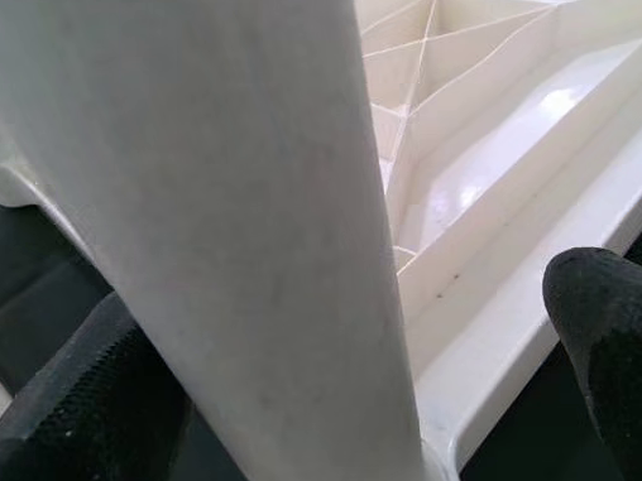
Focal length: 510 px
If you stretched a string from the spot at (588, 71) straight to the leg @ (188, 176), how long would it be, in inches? 11.6 in
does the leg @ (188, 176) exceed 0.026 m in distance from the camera yes
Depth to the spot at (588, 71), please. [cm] 28.2 cm
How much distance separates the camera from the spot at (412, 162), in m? 0.257 m
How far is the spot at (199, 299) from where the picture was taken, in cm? 6.4 cm
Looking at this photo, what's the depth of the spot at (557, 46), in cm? 30.6 cm
